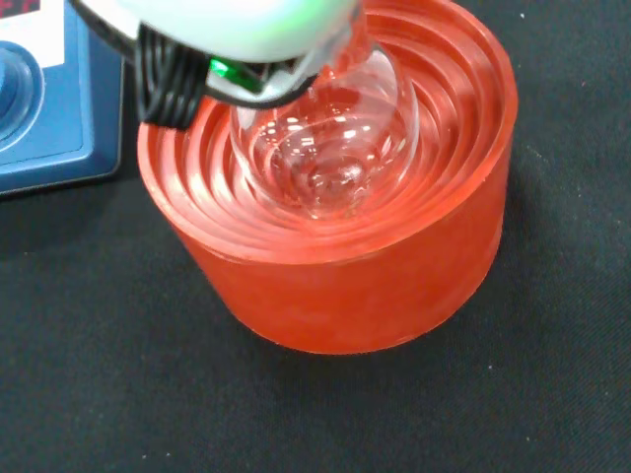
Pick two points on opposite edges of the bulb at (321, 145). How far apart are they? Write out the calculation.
Real span ≈ 4.7 cm
Edges: (259, 192), (409, 80)
Span in pixels = √((409 - 259)² + (192 - 80)²) = 187 px
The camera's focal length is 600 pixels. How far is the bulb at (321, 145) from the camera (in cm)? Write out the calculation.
Distance from the camera = focal length × real span / span in pixels = 600 × 4.7 / 187 = 15.1 cm
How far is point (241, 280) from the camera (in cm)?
14.0
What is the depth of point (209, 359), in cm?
17.0
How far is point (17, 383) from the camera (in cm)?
17.6
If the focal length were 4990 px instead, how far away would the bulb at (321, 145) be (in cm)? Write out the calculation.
Distance from the camera = focal length × real span / span in pixels = 4990 × 4.7 / 187 = 125.4 cm
